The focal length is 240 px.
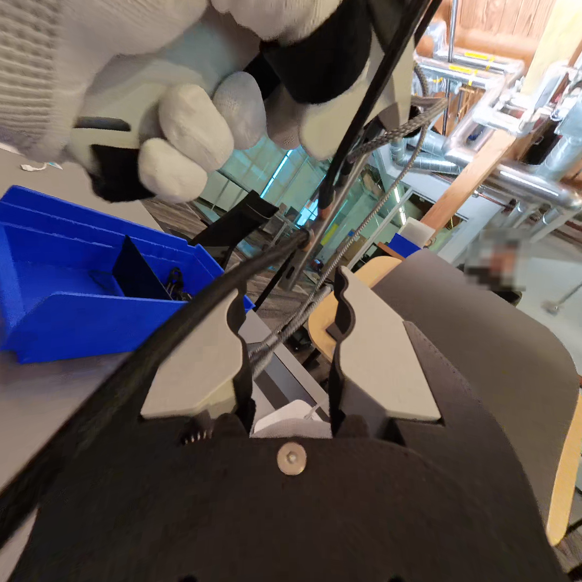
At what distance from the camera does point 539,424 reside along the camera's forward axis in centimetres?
29.6

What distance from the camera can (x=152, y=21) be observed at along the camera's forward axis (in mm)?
63

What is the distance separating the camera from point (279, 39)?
0.258ft

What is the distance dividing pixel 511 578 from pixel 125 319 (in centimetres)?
32.5

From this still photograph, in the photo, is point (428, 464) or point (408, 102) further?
point (408, 102)

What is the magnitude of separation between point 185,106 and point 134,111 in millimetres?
19

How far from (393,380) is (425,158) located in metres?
4.01

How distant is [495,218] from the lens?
352.4 cm

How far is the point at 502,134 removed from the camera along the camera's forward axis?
2190 millimetres

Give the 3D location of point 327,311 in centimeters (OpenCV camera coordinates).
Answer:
(5.4, 3.0, 35.6)

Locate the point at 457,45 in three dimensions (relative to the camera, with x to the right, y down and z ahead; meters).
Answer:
(1.733, -2.548, 2.535)

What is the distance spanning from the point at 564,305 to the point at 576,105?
287.4 centimetres

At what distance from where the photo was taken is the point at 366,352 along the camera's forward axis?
0.257 ft

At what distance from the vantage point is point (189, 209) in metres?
4.36

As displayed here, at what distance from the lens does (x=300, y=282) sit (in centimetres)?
498.4

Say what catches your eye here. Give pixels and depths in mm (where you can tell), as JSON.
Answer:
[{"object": "braided cable", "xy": [296, 321]}, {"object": "blue bin", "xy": [78, 302], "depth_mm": 225}]

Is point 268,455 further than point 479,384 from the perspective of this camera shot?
No

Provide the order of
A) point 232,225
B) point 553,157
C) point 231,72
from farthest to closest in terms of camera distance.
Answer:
point 553,157, point 232,225, point 231,72
